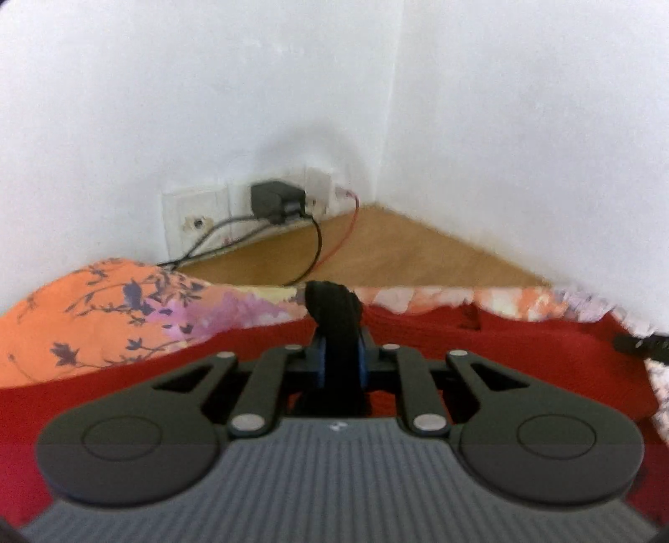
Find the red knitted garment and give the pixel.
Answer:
(501,346)

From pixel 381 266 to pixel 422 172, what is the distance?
229 millimetres

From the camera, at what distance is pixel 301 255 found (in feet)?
1.373

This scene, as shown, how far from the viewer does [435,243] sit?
50.6 centimetres

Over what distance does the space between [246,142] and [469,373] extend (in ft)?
1.198

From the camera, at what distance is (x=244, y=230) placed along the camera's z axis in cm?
40.3

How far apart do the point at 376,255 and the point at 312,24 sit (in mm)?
345

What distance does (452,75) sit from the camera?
1.433 ft

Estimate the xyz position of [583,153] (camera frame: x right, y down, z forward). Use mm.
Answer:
(364, -157, 338)

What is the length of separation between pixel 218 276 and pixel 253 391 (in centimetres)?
30.3

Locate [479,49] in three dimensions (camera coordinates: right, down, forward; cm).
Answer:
(22.8, -34.2, 38.8)

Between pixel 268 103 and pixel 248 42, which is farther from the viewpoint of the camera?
pixel 268 103

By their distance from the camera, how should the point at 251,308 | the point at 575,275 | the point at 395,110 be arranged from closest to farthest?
the point at 251,308, the point at 575,275, the point at 395,110

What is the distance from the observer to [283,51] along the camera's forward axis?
329 mm

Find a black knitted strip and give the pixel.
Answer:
[334,317]

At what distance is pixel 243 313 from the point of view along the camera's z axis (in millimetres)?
269

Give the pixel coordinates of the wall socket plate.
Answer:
(196, 217)

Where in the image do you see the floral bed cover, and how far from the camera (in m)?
[92, 313], 0.215 m

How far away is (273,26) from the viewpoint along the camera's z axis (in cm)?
29.9

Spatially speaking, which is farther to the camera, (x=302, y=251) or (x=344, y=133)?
(x=344, y=133)

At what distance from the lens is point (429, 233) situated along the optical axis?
0.539m
